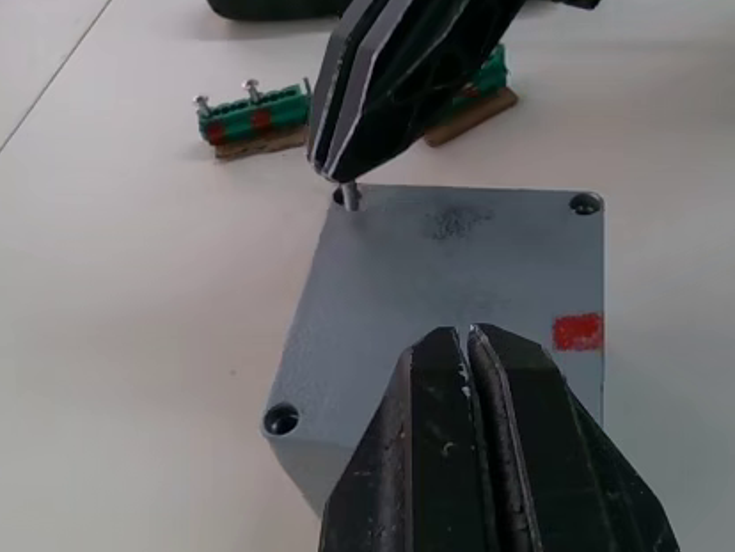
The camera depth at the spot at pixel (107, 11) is 37 centimeters.
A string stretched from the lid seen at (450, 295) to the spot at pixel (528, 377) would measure 8 centimeters.
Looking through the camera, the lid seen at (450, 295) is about 16 centimeters away.
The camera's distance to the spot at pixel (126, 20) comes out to 37 centimeters.
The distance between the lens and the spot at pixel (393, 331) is 15 centimeters.
